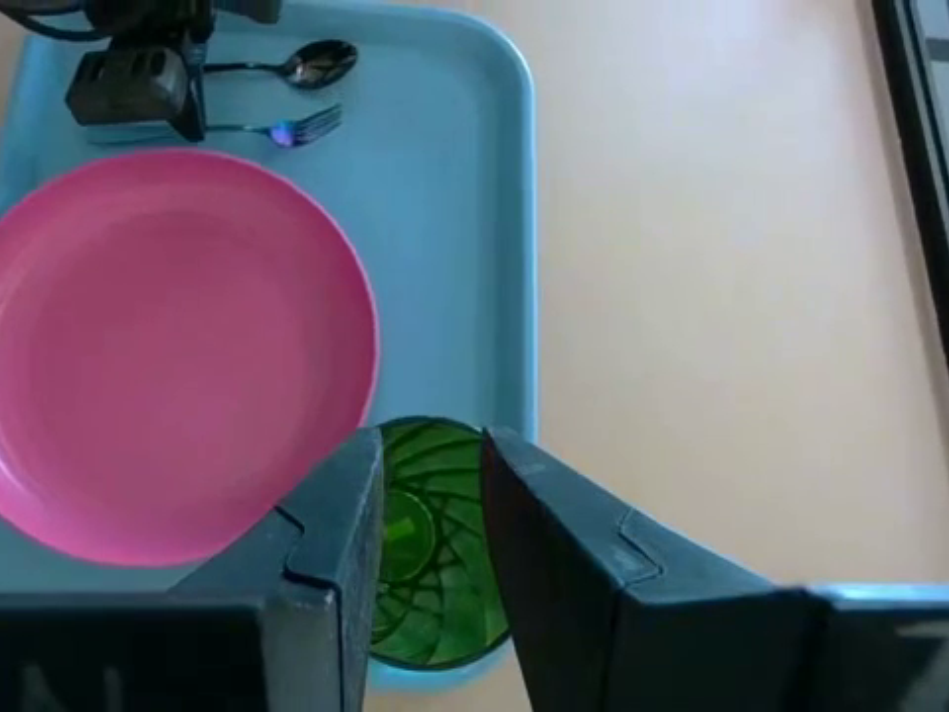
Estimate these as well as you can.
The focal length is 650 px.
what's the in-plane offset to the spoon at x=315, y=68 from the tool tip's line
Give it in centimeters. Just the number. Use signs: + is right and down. [-5.9, -8.7]
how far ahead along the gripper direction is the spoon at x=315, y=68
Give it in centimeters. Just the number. 40.6
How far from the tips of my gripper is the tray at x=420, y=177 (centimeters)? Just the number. 37.1
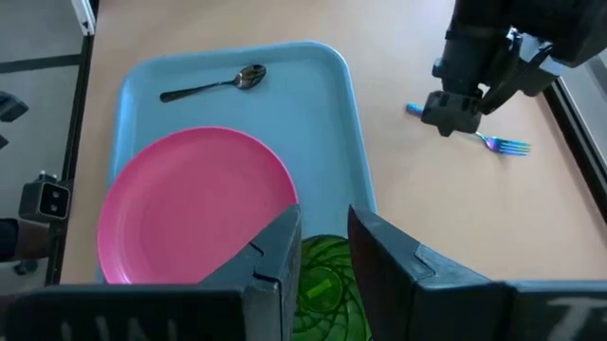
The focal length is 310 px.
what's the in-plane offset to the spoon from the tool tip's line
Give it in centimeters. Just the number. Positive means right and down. [-8.9, -2.7]
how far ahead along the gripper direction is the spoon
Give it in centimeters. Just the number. 41.2
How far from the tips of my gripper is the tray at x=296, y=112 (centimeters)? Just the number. 37.7
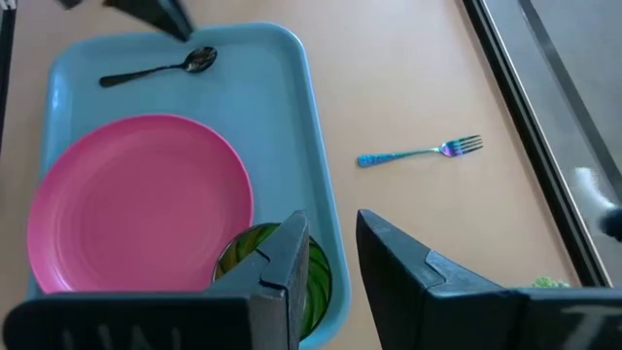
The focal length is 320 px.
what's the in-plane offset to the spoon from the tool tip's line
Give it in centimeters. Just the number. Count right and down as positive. [-16.8, -5.4]
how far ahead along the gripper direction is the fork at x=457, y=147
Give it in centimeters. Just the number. 35.1
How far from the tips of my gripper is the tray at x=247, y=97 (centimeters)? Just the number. 38.4
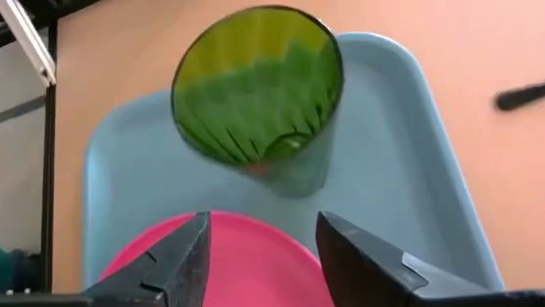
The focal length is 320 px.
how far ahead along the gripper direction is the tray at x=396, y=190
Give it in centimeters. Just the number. 15.4
